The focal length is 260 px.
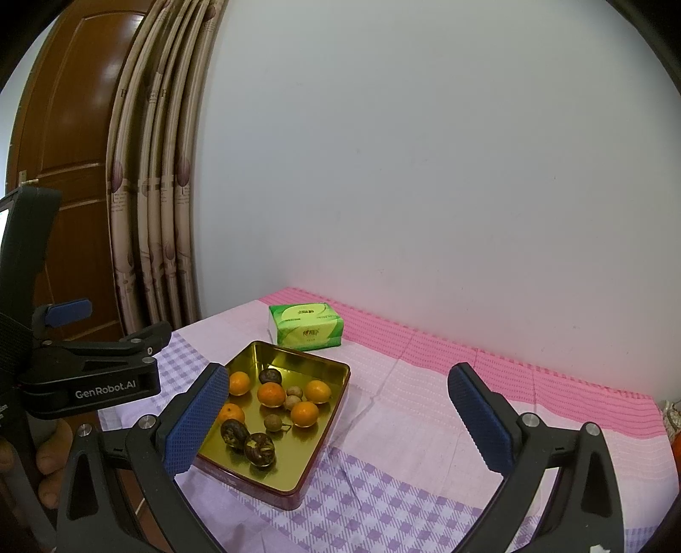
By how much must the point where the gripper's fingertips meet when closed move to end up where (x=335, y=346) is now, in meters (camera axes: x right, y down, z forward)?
(-0.006, 0.083, 0.399)

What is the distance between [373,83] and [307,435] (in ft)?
2.465

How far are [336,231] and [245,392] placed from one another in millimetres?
468

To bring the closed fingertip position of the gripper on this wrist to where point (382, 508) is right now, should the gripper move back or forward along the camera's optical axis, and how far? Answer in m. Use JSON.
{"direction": "forward", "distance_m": 0.082}

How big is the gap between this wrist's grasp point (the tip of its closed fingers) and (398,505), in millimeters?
236

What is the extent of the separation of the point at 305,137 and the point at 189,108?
748 mm

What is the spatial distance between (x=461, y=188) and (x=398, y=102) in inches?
10.14

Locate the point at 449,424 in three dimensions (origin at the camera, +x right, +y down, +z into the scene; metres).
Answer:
(0.172, 0.209, 0.339)

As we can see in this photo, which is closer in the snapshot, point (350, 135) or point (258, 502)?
point (258, 502)

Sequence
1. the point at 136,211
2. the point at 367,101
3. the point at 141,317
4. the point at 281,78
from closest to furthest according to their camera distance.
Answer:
1. the point at 367,101
2. the point at 281,78
3. the point at 136,211
4. the point at 141,317

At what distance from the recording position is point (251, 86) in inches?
27.96

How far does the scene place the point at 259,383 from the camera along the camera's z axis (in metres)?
0.400

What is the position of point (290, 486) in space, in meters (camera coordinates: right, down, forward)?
(-0.054, 0.227, 0.235)

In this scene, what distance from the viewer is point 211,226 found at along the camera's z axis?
1.010 m

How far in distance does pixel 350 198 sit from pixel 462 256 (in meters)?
0.307

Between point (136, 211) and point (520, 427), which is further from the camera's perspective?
point (136, 211)

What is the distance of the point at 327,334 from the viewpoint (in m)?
0.509

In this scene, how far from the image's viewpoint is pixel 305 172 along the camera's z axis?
0.688 meters

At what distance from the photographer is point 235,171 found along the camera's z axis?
2.770ft

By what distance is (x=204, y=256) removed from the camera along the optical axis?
1097 mm

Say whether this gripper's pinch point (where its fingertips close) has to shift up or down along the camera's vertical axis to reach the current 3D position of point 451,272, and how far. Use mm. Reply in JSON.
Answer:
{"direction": "up", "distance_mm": 72}

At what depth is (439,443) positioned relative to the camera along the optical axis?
30.4 centimetres

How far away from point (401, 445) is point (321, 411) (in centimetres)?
12.8

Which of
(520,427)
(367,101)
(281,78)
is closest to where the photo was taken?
(520,427)

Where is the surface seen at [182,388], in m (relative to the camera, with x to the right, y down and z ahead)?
(-0.254, 0.163, 0.352)

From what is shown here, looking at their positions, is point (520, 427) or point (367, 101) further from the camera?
point (367, 101)

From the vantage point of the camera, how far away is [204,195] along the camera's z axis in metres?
0.993
